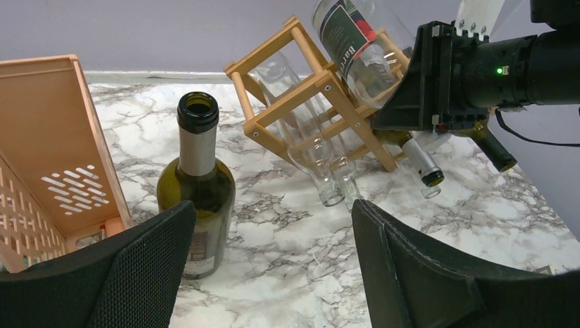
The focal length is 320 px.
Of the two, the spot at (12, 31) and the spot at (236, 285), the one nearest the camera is the spot at (236, 285).
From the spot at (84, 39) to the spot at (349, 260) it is 0.597 m.
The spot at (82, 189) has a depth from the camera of 0.362 m.
